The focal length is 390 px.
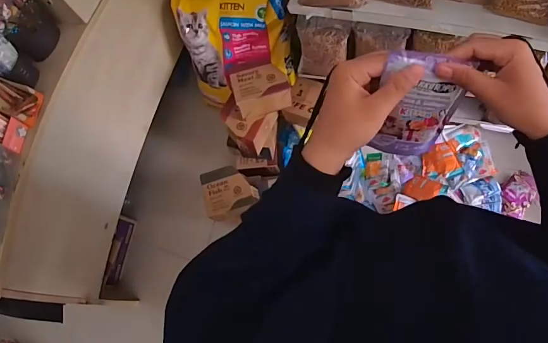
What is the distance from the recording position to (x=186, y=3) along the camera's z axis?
1.166 metres

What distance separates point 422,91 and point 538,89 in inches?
4.26

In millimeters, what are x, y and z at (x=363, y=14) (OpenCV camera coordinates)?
(206, -373, 863)

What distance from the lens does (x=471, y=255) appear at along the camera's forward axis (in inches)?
10.80

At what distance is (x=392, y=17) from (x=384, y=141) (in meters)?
0.565

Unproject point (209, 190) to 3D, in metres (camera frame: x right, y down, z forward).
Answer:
(-0.210, 0.065, 1.268)

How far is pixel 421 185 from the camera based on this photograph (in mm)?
1229

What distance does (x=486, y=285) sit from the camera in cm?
23.2

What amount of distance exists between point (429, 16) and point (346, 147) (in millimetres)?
642

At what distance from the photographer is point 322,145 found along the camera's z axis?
34.7 centimetres

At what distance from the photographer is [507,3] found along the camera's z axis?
2.365 feet

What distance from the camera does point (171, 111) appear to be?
60.81 inches

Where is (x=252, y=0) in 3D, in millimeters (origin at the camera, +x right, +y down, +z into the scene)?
(-80, -506, 1105)

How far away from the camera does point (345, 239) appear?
357 mm

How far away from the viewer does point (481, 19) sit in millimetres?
761
